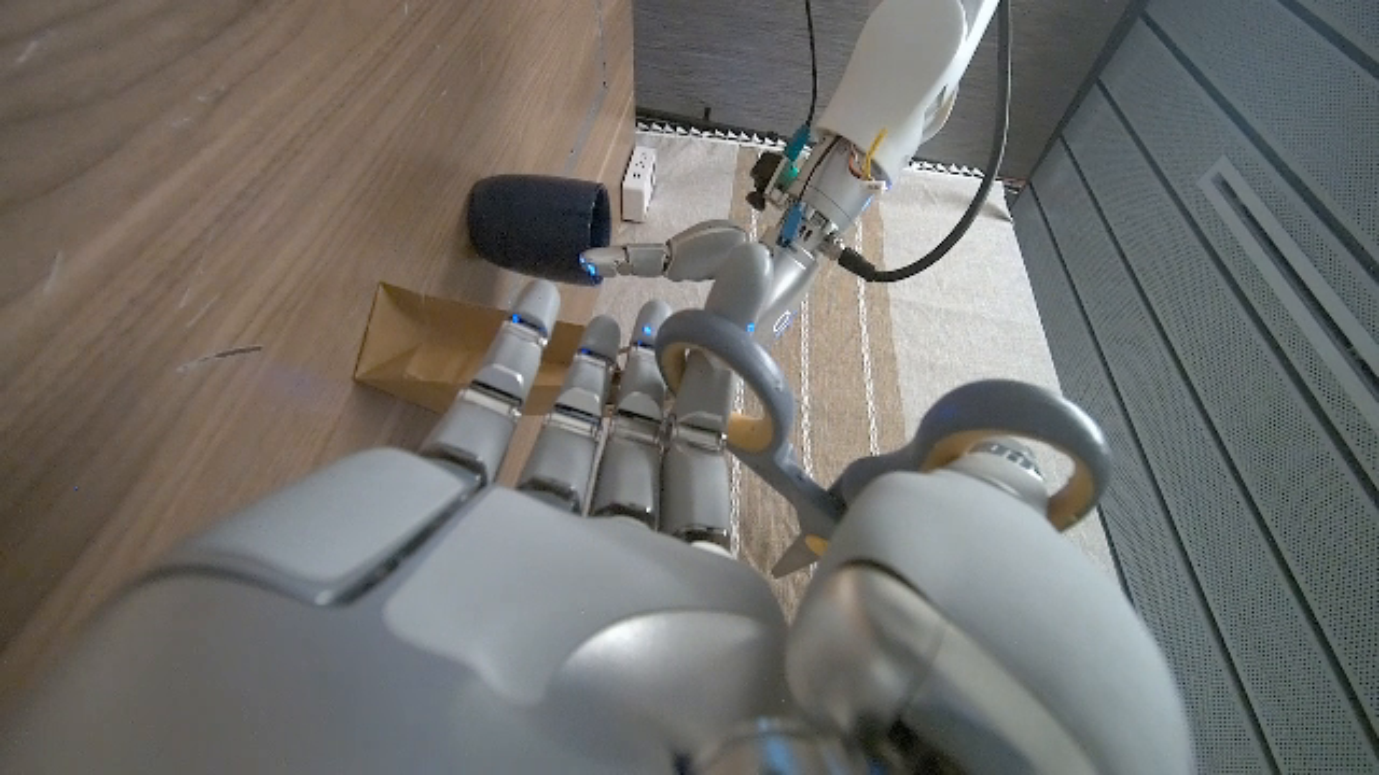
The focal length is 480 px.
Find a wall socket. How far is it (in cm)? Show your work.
Location: (645, 175)
Edge pixels: (633, 223), (642, 148)
Size in the image = √((642 - 633)² + (223 - 148)²) = 76 px
Physical size ≈ 16.5 cm
Depth = focal length · physical size / size in the image = 480 · 16.5 / 76 = 104.2 cm
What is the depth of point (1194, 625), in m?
1.208
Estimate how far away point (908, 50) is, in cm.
31.7
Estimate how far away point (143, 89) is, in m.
0.172
